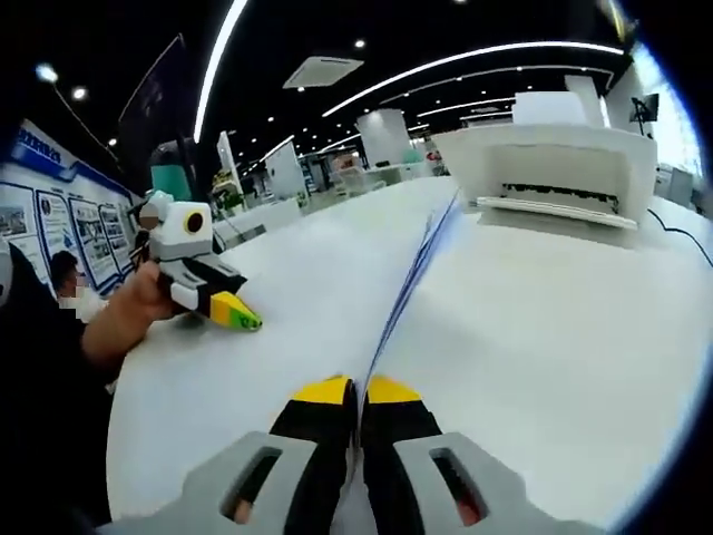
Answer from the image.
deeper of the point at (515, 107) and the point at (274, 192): The point at (274, 192).
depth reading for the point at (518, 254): 20.3 cm.
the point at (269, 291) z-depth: 27.7 cm.
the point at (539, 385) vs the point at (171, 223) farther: The point at (171, 223).
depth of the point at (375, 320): 17.6 cm.
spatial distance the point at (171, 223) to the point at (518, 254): 37.0 cm.
